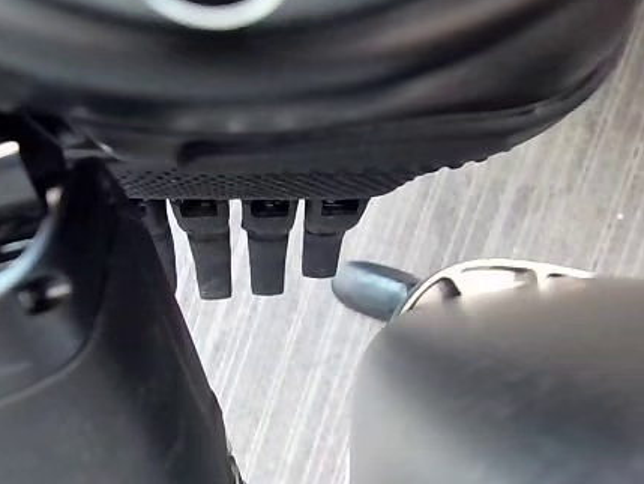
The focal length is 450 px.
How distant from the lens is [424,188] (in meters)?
0.617

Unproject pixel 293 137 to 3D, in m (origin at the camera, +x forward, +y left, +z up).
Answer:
(0.065, 0.004, 0.015)

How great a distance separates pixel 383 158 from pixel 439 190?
55.8cm

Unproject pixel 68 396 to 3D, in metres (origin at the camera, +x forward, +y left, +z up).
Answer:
(0.048, 0.029, -0.018)

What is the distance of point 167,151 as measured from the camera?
6.5cm

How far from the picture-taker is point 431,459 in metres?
0.083

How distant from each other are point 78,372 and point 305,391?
0.641 metres

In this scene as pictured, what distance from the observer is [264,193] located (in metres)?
0.088

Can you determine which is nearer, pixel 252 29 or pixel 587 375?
pixel 252 29

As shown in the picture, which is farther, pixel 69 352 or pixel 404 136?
pixel 404 136

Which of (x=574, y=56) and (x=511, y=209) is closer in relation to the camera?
(x=574, y=56)

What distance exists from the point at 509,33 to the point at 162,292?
5.8 cm

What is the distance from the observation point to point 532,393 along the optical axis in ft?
0.288

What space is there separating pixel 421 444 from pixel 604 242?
59.6 cm

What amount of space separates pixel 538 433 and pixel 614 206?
602 mm

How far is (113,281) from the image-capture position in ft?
0.180

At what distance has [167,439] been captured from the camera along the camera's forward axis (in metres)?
0.063

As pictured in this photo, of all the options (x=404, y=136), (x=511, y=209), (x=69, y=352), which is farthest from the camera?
(x=511, y=209)

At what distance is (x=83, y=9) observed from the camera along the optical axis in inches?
1.67

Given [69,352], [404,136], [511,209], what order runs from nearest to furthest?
[69,352] < [404,136] < [511,209]

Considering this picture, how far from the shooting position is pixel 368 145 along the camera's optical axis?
0.232 feet

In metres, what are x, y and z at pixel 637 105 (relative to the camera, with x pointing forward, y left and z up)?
(0.591, -0.369, 0.162)

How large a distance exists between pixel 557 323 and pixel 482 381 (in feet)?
0.074
